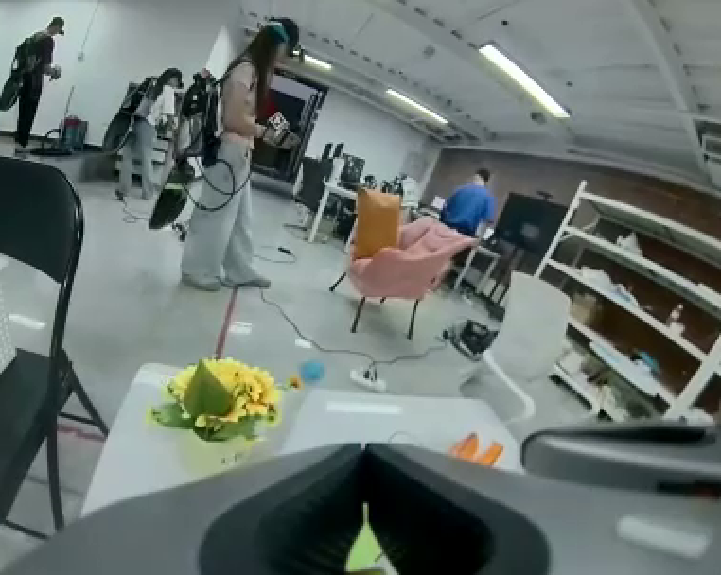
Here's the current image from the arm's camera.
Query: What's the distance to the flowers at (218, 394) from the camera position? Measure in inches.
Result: 13.0in.
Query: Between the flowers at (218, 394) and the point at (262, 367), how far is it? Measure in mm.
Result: 989mm.
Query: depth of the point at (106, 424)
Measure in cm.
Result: 68.2cm.
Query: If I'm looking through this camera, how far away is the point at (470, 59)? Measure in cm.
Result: 260.4cm.
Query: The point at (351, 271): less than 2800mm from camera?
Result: Yep.
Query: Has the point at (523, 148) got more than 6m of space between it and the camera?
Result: Nope.
